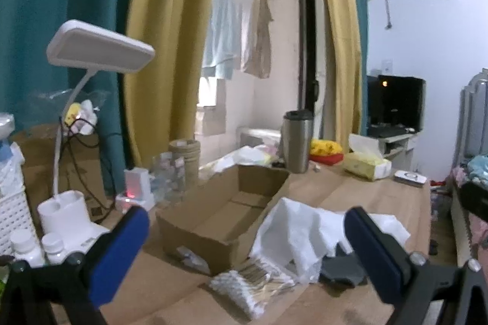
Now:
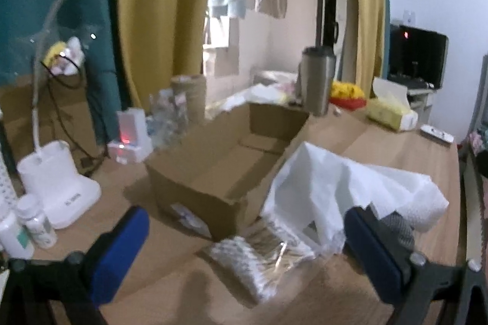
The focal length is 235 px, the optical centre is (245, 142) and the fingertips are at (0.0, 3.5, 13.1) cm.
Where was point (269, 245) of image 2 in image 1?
[257, 275]
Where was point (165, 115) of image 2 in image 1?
[166, 175]
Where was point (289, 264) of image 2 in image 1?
[273, 289]
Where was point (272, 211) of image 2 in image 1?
[259, 252]
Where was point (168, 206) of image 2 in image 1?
[174, 250]
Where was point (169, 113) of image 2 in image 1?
[170, 174]
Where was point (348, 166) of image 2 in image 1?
[319, 214]
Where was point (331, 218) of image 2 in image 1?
[306, 254]
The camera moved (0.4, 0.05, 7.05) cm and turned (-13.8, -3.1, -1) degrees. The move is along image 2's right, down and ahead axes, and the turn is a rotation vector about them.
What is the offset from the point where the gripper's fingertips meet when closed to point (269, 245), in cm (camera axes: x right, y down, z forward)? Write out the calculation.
Match in image 1: (257, 275)
Lens distortion: too large to triangulate
Estimated depth ~ 19.1 cm
Right of the camera ~ 2.1 cm
Down from the camera ~ 9.0 cm
Offset = (right, down, depth) - fingertips = (2.1, 9.0, 19.1) - (0.0, 3.5, 13.1) = (2.1, 5.5, 6.0) cm
Would closing now pinch that exact spot? no
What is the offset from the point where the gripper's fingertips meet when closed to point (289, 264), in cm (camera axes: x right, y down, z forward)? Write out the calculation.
Match in image 1: (273, 289)
Lens distortion: too large to triangulate
Estimated depth ~ 18.1 cm
Right of the camera ~ 3.8 cm
Down from the camera ~ 10.5 cm
Offset = (right, down, depth) - fingertips = (3.8, 10.5, 18.1) - (0.0, 3.5, 13.1) = (3.8, 7.0, 5.0) cm
Would closing now pinch that exact spot? no
